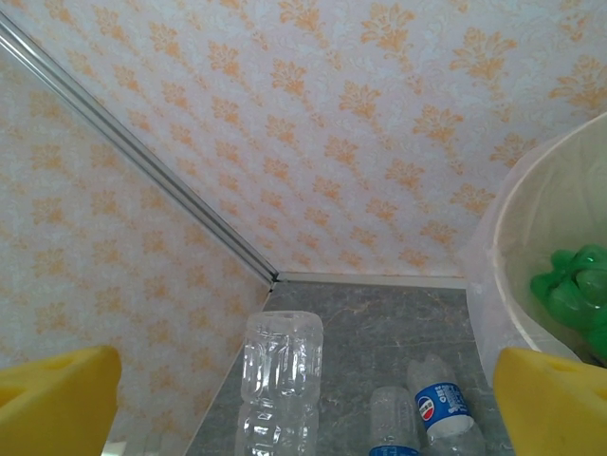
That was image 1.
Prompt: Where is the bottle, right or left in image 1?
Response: right

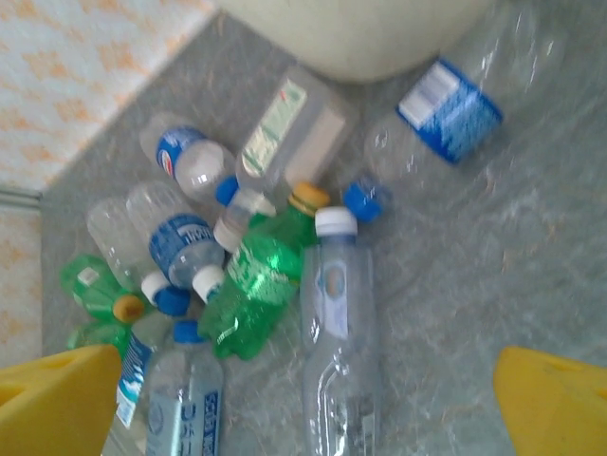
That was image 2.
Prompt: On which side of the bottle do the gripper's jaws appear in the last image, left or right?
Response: right

